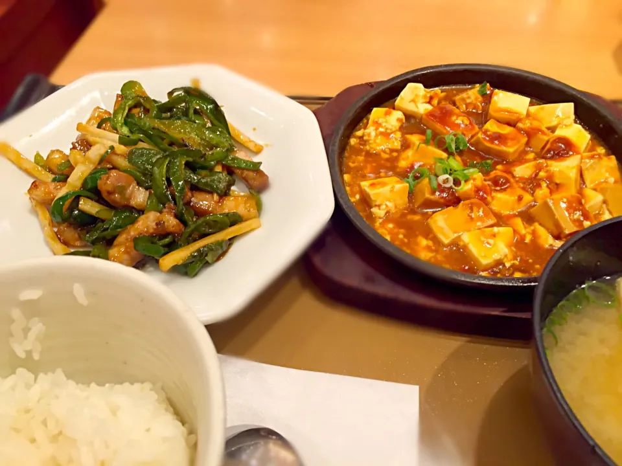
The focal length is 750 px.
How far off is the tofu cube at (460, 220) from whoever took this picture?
37.4 cm
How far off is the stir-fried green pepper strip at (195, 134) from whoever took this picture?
39.3 cm
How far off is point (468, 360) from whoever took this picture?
32.7 cm
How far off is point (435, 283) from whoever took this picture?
34.0 cm
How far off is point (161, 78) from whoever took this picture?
42.9 cm
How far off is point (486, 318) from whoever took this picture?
32.8 cm
